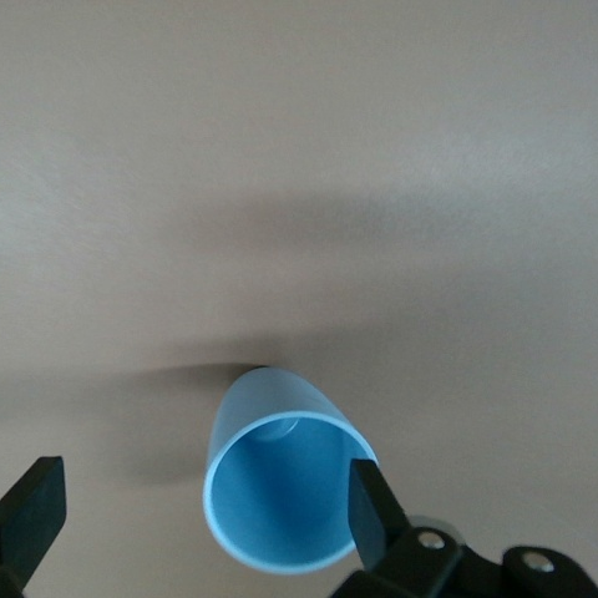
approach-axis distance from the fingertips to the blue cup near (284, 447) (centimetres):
13.4
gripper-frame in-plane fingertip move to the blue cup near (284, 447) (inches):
1.6 to the right, 1.5 down
